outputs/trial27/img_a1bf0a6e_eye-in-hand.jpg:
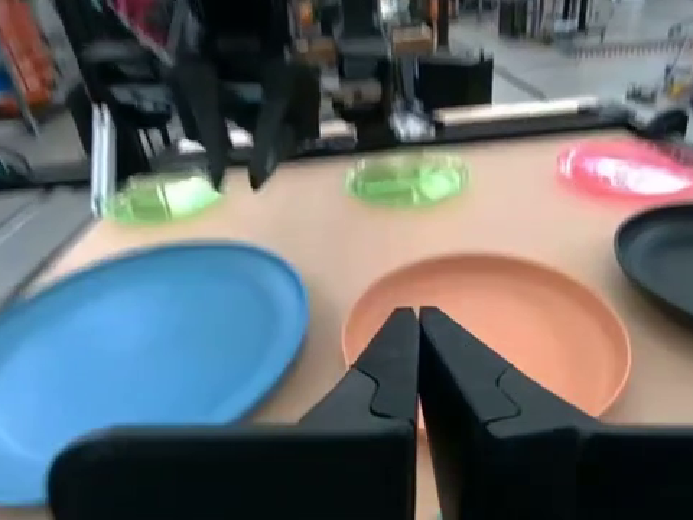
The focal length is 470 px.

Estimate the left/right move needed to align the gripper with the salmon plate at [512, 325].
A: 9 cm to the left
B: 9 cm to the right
B
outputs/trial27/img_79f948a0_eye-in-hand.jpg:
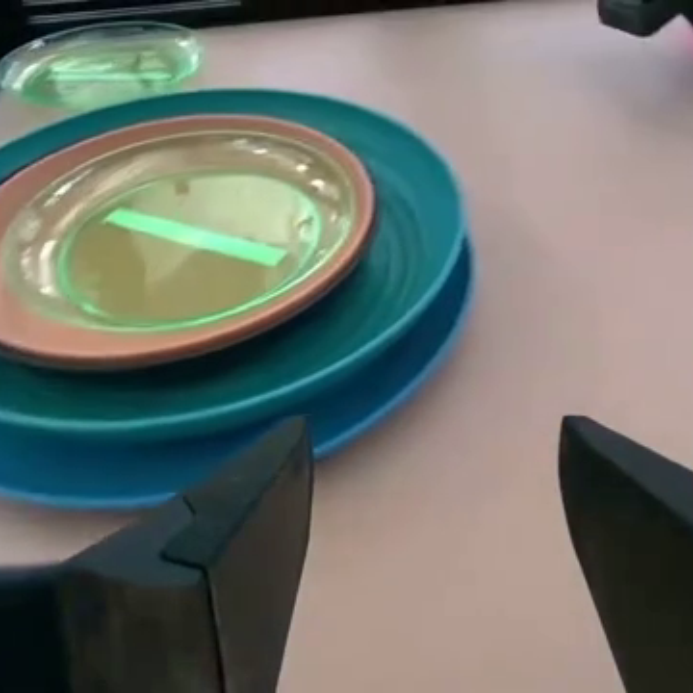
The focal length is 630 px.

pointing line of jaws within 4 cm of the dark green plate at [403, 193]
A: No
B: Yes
B
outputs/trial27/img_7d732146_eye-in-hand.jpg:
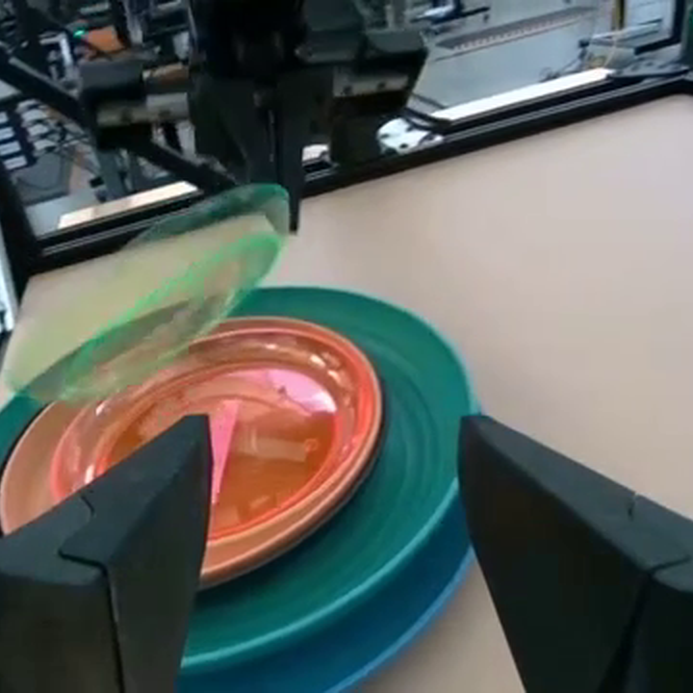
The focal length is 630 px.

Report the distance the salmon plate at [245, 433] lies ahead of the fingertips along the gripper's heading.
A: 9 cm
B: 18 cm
B
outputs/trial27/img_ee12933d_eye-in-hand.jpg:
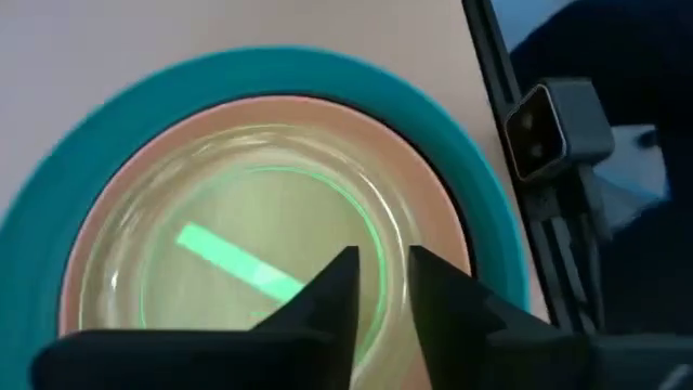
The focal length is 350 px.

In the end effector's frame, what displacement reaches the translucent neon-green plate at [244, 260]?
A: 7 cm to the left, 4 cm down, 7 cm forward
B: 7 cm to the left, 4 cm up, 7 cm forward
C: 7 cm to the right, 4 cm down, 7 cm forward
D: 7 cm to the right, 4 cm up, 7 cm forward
A
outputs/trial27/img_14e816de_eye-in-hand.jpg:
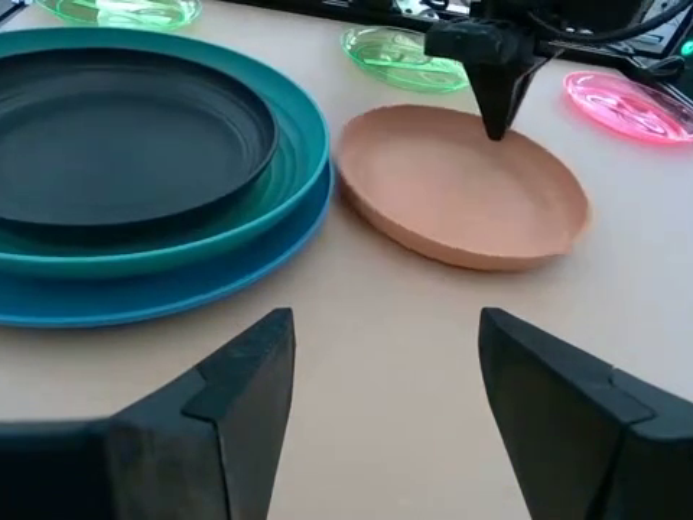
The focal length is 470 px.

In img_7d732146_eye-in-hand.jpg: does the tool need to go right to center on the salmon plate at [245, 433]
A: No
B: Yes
A
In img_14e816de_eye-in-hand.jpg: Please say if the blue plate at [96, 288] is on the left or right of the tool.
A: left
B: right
A
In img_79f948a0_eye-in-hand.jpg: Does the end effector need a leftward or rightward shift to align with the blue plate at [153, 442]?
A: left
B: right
A
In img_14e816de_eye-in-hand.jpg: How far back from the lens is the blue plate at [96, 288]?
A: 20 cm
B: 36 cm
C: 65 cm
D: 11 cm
A
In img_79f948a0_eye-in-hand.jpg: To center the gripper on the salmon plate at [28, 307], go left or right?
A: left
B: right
A
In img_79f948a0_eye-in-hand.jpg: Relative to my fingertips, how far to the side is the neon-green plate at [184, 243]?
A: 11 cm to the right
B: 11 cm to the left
B
